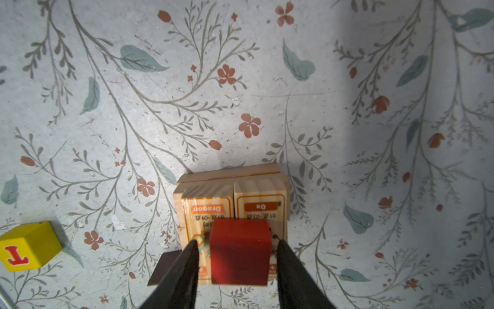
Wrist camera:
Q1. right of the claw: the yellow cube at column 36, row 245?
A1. No.

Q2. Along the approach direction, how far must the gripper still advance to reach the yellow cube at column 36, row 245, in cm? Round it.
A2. ~3 centimetres.

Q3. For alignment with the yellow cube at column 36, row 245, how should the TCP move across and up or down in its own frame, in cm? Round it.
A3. Left 16 centimetres, down 4 centimetres.

